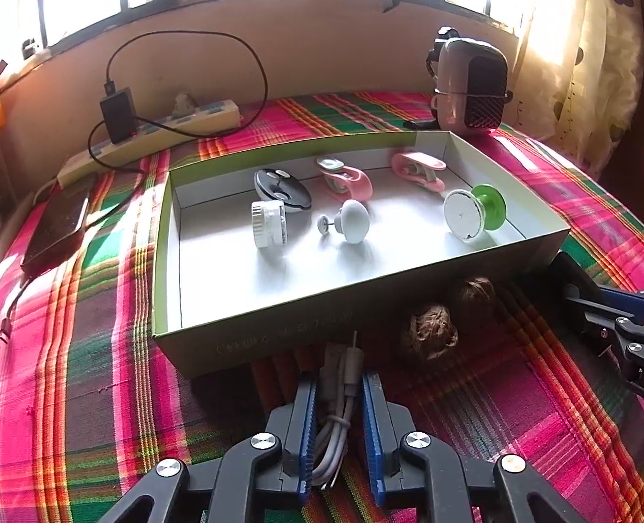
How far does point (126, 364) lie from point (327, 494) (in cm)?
11.7

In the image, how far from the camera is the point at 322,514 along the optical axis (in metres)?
0.086

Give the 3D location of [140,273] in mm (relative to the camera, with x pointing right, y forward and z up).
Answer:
(-118, 177, -4)

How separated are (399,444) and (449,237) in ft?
0.507

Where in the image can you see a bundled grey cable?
(338, 412)

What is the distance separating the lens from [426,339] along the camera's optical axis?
4.49 inches

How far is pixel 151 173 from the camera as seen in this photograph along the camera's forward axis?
0.941ft

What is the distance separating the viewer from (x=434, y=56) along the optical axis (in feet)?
1.077

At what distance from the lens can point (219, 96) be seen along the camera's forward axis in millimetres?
431

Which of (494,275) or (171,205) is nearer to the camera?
(494,275)

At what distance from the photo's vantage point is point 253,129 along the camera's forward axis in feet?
1.173

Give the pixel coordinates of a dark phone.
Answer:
(58, 225)

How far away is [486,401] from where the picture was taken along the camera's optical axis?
4.57 inches

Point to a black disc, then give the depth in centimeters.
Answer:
(282, 187), 20.4 centimeters

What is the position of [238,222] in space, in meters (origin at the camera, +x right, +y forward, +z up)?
(-0.056, 0.206, 0.028)

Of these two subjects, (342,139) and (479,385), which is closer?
(479,385)

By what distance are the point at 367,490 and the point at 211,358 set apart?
83 millimetres

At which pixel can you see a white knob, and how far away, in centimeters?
[353,218], 17.4 centimeters

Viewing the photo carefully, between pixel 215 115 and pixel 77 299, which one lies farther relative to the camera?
pixel 215 115

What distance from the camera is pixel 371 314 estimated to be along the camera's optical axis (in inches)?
5.38

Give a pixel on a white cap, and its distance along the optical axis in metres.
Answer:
(266, 222), 0.169 metres

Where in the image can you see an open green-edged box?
(165, 241)

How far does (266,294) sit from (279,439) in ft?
0.306
